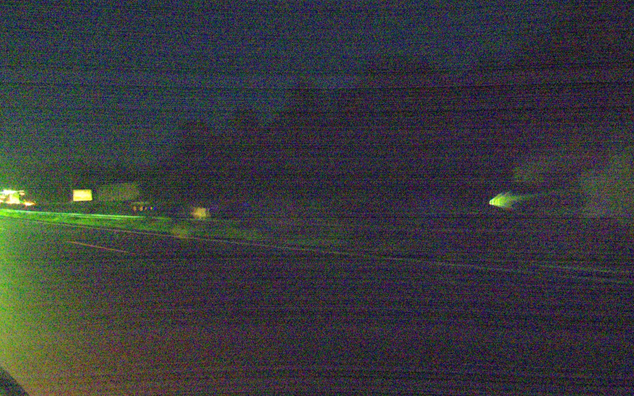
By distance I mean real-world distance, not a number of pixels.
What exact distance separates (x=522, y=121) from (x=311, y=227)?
2561 cm

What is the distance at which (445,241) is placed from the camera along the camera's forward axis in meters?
11.0

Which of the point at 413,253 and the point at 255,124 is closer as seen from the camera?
the point at 413,253

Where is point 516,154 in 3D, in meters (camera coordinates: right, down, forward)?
(15.94, -3.40, 30.57)

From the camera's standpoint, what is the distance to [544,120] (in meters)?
29.4

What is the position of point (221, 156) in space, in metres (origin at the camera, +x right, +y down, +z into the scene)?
(-14.93, -6.35, 58.94)

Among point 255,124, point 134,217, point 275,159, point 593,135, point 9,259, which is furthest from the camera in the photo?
point 255,124

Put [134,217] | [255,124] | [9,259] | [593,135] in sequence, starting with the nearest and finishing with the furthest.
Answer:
[9,259] < [134,217] < [593,135] < [255,124]

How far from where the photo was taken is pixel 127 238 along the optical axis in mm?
16738

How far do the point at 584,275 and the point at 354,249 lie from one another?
228 inches

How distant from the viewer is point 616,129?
27.1 meters

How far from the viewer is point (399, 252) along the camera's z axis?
448 inches

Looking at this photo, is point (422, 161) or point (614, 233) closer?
point (614, 233)

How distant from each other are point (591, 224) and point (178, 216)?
1971 cm

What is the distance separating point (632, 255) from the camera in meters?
8.35

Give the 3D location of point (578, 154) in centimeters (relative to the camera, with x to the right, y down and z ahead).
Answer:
(1893, -306, 2789)

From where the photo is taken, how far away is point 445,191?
117ft

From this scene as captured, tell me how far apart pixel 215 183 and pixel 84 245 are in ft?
154

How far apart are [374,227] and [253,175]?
40677 millimetres

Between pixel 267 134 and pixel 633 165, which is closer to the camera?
pixel 633 165

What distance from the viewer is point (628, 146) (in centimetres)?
2662

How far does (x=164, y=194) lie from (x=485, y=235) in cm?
6974

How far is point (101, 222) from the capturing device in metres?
27.8
